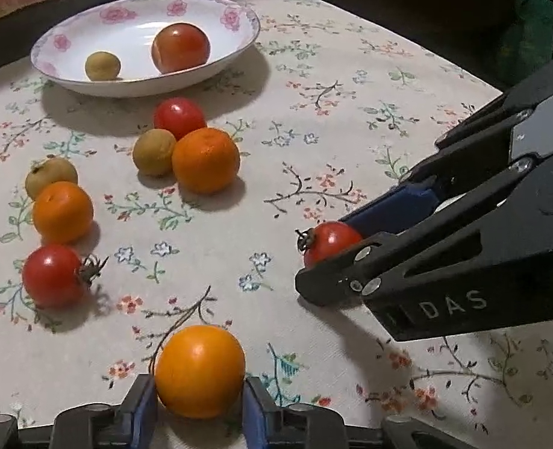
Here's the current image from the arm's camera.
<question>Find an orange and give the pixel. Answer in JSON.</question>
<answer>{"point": [199, 379]}</answer>
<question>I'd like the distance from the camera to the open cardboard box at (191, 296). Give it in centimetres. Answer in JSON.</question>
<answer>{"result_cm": null}</answer>
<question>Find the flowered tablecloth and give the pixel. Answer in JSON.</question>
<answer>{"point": [413, 76]}</answer>
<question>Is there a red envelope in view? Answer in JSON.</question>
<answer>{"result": false}</answer>
